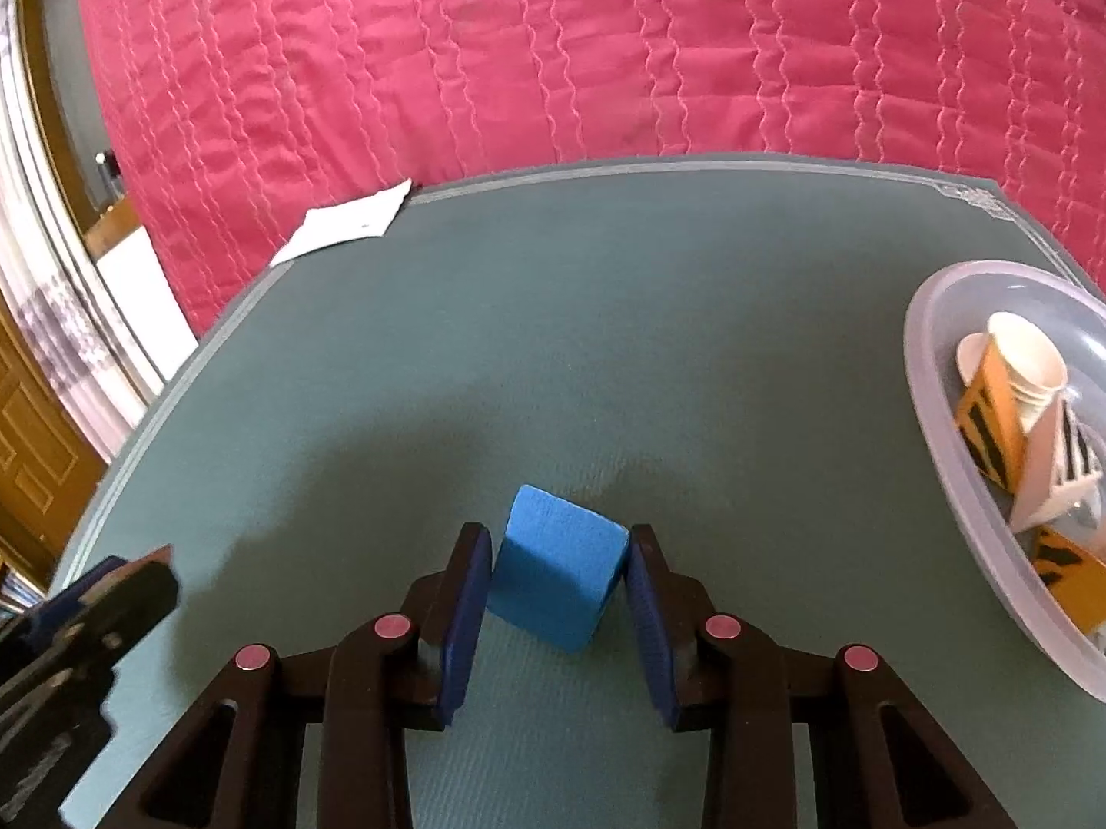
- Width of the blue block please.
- ~3.0 centimetres
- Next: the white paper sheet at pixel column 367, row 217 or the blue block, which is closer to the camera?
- the blue block
